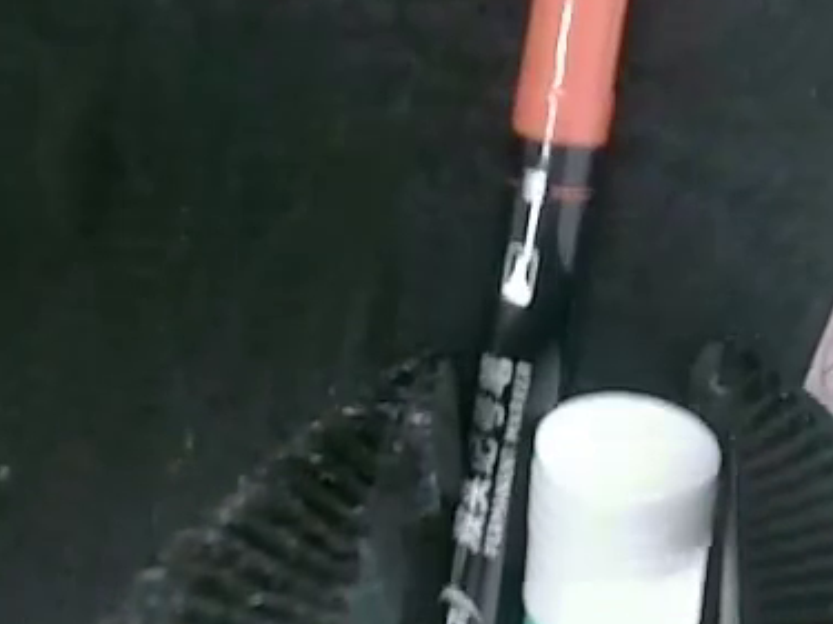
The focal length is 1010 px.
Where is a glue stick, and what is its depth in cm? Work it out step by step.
Location: (625, 463)
Edge pixels: (524, 591), (701, 601)
Size in pixels = sqrt((701 - 524)^2 + (601 - 591)^2) = 177 px
Physical size: about 1.9 cm
Distance = focal length * physical size / size in pixels = 1010 * 1.9 / 177 = 10.8 cm
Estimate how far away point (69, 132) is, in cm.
11.0
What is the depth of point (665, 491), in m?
0.10
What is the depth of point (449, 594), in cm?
12.2
